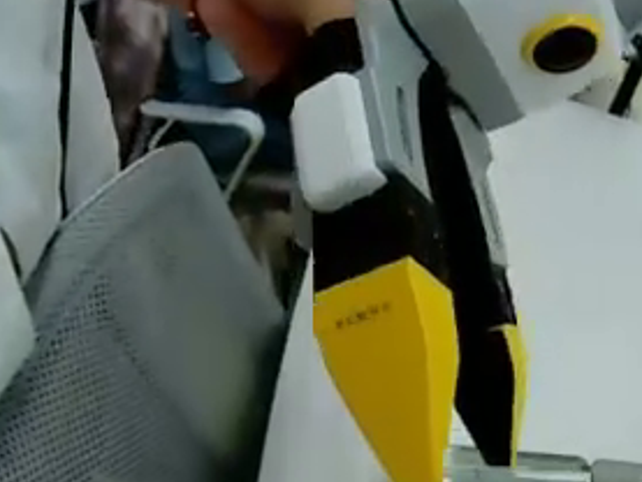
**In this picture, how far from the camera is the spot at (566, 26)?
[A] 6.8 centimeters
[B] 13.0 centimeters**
[B]

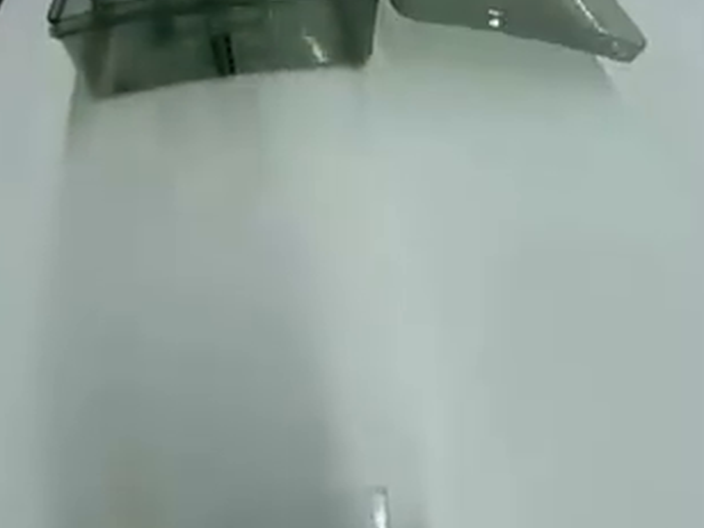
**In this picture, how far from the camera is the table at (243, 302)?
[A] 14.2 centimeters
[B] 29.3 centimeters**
[A]

